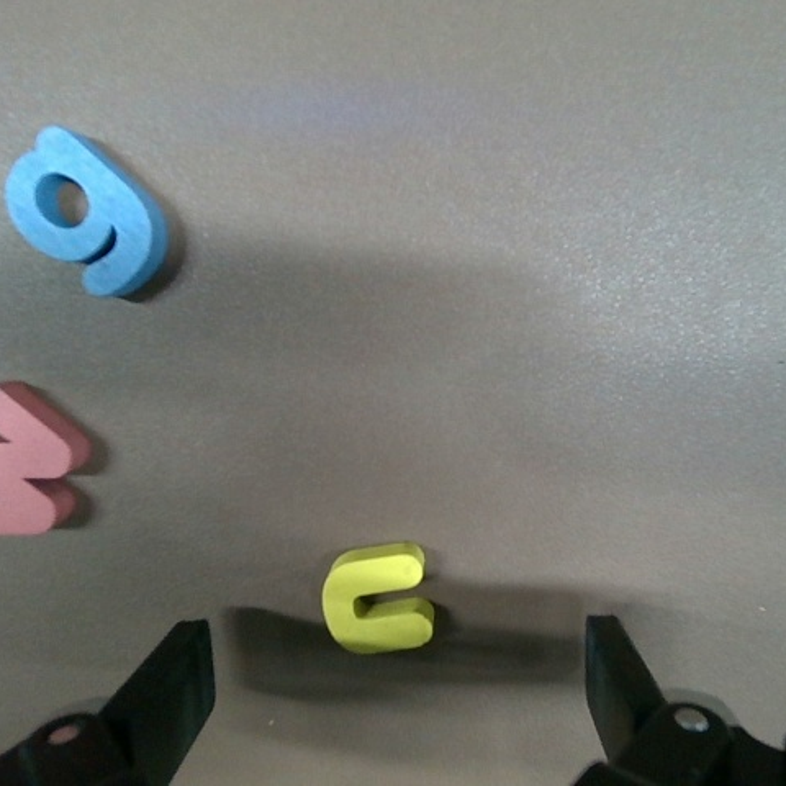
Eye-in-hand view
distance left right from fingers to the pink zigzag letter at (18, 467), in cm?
For the pink zigzag letter at (18, 467): 8 centimetres left.

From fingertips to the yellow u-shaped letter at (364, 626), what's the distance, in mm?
21 millimetres.

